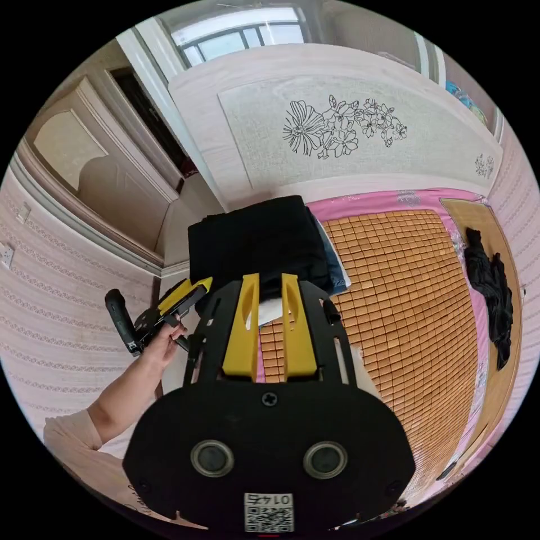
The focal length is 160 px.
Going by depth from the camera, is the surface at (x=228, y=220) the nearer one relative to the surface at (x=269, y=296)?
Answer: no
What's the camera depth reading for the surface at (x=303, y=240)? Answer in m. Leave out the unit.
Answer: 0.283
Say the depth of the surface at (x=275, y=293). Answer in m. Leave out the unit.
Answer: 0.276
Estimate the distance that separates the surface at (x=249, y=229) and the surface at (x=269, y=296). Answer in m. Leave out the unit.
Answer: 0.143
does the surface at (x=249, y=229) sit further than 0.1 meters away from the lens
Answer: yes
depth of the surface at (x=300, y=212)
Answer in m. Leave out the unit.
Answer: 0.311
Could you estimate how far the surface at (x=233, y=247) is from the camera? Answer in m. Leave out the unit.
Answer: 0.309
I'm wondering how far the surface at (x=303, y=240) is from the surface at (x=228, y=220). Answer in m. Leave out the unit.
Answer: 0.173
